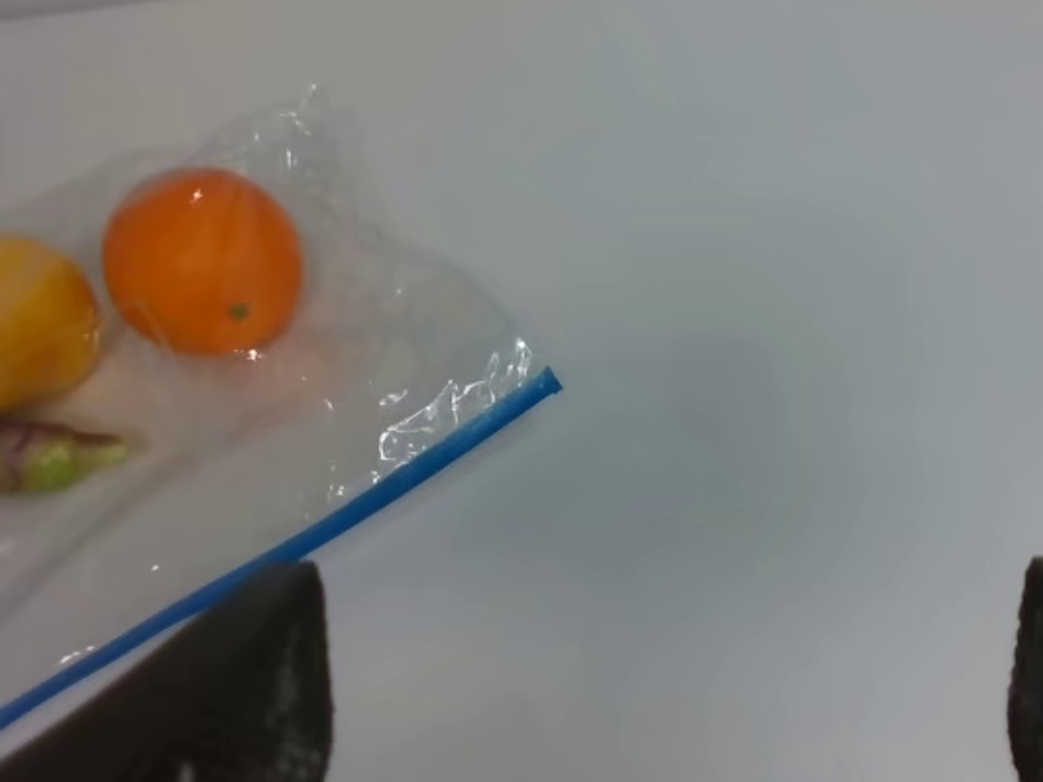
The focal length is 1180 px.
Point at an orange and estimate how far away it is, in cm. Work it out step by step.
Position in the image: (203, 250)
Edges: (202, 167), (202, 352)
Apparent size = 352 - 167 = 185 px
Actual size ≈ 7.3 cm
Distance = focal length · actual size / apparent size = 1180 · 7.3 / 185 = 46.6 cm
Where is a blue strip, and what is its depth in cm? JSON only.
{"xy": [535, 391], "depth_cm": 44.2}
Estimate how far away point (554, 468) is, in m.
0.42
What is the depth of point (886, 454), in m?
0.41
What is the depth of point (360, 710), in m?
0.37
